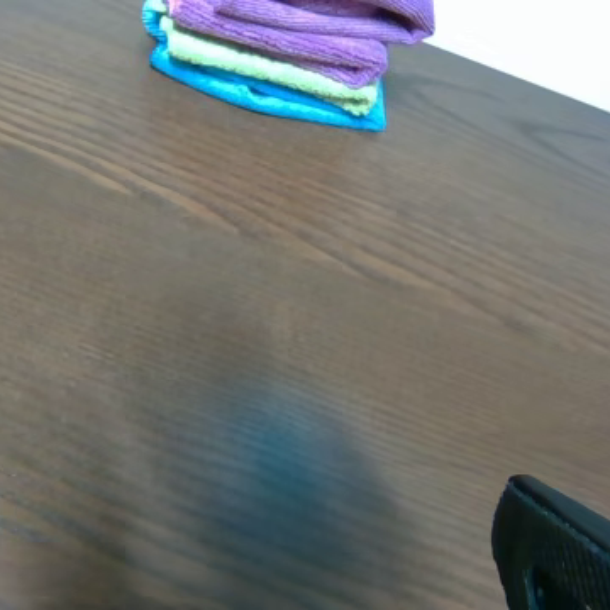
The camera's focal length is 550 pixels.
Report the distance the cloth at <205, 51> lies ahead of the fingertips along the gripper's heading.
32.5 centimetres
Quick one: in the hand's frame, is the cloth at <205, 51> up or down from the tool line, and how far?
6.3 centimetres up
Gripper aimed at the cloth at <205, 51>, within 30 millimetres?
No
